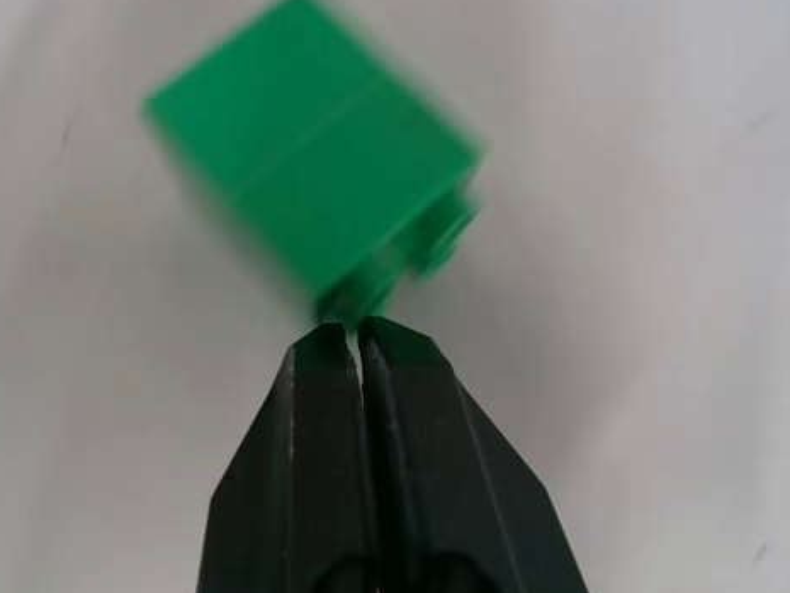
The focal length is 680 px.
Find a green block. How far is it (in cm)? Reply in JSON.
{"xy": [310, 155], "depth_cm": 9.3}
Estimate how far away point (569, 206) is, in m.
0.120
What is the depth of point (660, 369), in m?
0.114
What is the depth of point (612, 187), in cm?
12.2
